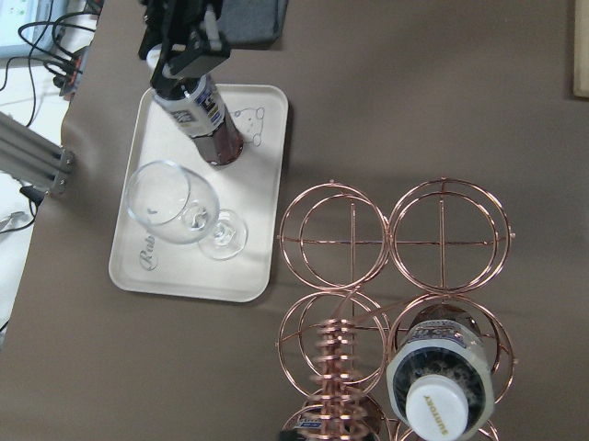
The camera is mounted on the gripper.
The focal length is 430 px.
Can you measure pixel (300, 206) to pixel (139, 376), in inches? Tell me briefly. About 11.5 inches.
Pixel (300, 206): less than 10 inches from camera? no
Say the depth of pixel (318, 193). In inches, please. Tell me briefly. Approximately 22.0 inches.
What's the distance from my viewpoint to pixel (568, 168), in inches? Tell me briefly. Maybe 20.5 inches.
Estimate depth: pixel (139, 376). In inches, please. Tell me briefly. 20.8 inches.
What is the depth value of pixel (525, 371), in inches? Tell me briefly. It's roughly 18.6 inches from the lens.
